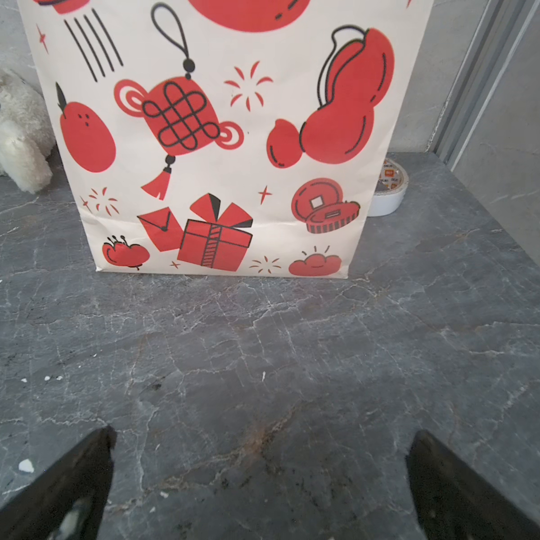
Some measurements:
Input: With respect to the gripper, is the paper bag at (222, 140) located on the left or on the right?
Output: Left, judging by the image.
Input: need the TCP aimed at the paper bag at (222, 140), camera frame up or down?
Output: Up, toward the paper bag at (222, 140).
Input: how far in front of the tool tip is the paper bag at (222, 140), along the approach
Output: 0.117 m or so.
